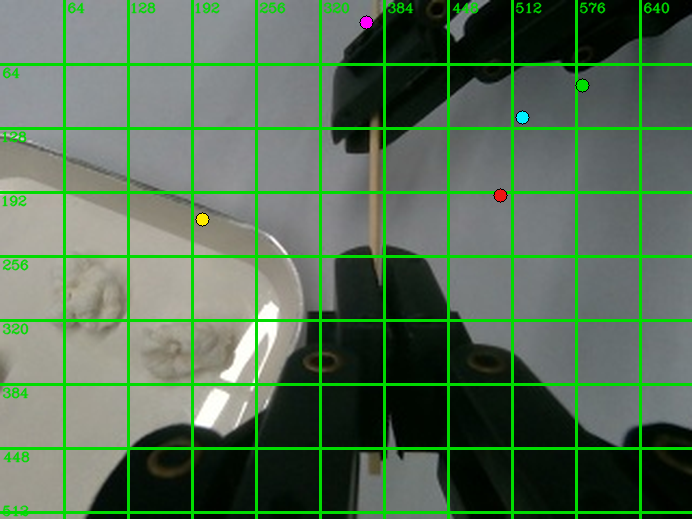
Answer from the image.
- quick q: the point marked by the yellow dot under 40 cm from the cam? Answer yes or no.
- yes
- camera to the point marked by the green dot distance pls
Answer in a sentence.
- The point marked by the green dot sits about 19.5 cm away.
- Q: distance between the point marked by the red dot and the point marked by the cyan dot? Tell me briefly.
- Best guess: 3.7 cm.
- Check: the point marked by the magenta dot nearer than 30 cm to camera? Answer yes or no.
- yes
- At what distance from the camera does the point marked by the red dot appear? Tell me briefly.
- Depth: 17.9 cm.
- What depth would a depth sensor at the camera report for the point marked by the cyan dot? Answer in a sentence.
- That's 19.0 cm.
